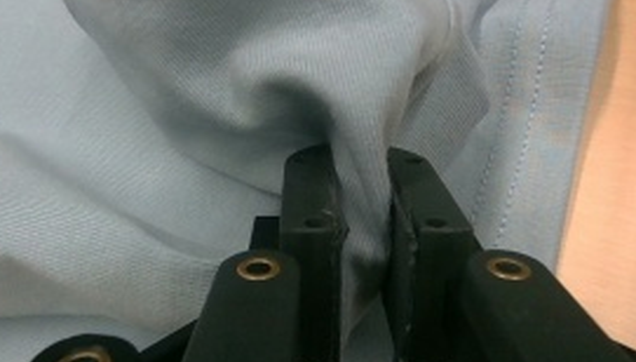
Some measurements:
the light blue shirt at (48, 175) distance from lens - 0.14m.
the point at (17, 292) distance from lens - 0.12m.
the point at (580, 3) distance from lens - 0.14m.
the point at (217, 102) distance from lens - 0.11m.
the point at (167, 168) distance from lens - 0.15m.
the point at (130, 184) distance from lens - 0.15m.
